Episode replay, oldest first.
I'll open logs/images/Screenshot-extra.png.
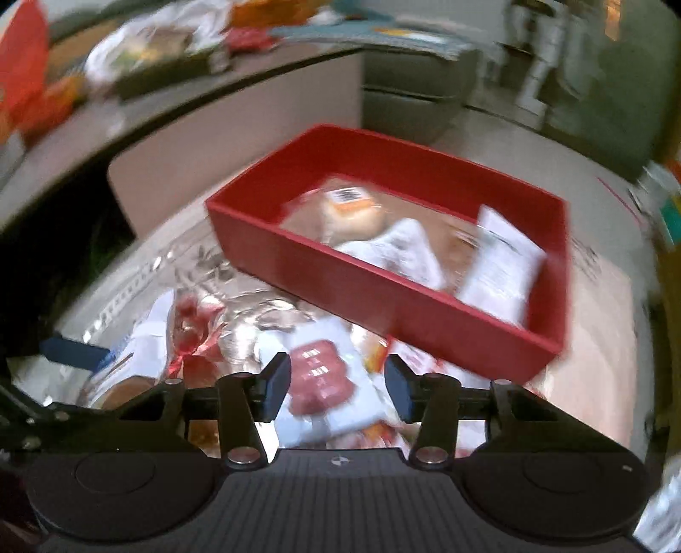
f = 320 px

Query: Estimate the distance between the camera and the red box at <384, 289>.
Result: 0.196 m
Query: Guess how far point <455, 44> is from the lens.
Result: 0.603 m
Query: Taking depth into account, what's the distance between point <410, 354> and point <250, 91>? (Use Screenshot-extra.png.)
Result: 0.415 m
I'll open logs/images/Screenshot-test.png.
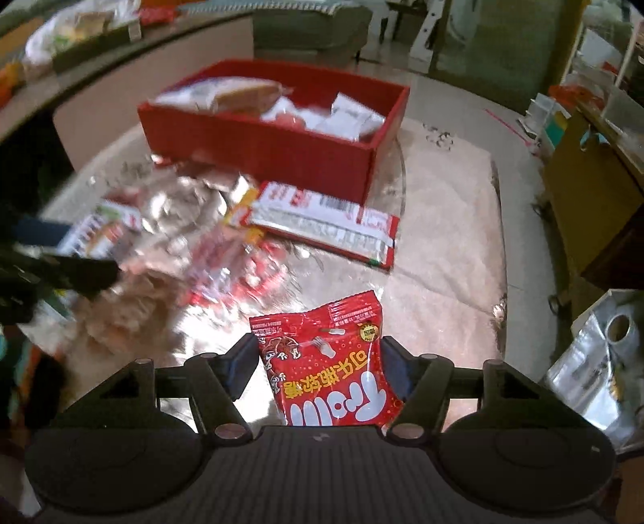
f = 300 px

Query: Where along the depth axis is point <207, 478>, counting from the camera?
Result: 0.039 m
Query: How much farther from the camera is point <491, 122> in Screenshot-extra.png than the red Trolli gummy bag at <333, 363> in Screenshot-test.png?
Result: 1.231 m
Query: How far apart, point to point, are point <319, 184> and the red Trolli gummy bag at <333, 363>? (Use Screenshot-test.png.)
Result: 0.187 m
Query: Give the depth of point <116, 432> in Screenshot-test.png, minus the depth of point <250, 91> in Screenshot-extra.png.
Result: -0.339 m
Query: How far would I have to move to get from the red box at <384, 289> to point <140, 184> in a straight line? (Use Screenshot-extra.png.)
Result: 0.316 m
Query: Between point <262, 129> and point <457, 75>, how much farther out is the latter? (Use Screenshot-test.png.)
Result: 1.214 m
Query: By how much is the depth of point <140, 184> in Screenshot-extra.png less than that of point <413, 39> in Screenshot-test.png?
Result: 1.759 m
